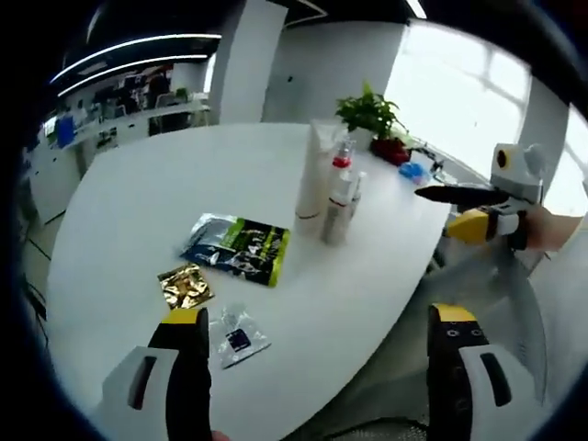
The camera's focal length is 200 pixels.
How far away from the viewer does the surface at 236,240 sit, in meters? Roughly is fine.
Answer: 0.28 m
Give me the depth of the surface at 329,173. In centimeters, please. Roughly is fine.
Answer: 29 cm
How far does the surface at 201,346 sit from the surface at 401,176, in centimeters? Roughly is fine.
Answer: 91 cm
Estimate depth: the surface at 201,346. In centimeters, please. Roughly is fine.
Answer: 7 cm
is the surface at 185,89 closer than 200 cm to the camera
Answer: no
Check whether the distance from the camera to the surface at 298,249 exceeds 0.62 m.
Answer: no
